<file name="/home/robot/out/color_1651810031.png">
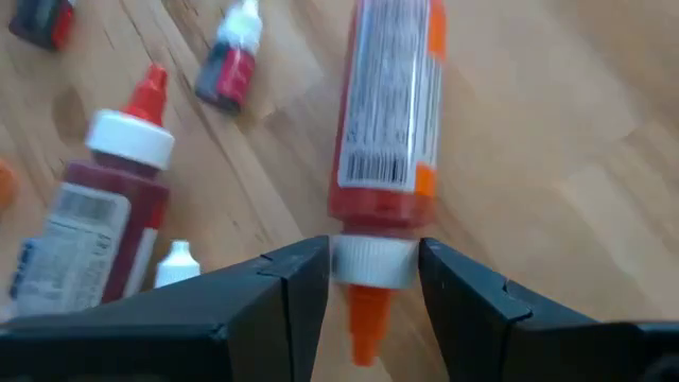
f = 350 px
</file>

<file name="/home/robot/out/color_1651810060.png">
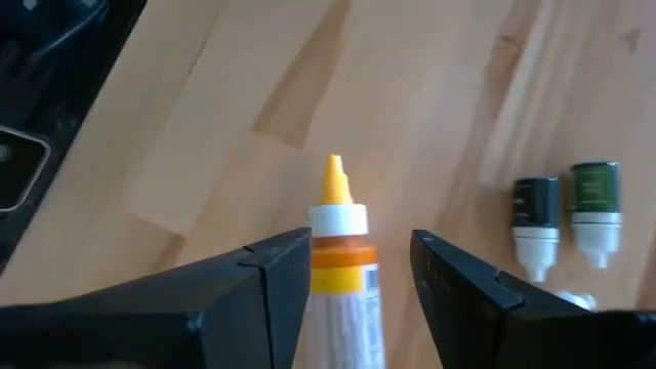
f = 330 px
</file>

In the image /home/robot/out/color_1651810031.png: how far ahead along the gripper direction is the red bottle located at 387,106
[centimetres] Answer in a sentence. The fingertips would draw level with the red bottle located at 387,106 after a forward move of 1.0 cm.
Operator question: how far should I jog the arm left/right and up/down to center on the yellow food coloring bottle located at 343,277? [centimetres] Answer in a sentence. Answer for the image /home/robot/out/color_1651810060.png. Pointing the fingers straight at the yellow food coloring bottle located at 343,277 calls for a shift of 0.7 cm left and 2.9 cm down.
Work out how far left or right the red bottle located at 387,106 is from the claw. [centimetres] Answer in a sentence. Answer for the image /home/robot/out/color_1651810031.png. In the left-right direction, the red bottle located at 387,106 is displaced from the claw by 0.2 cm right.
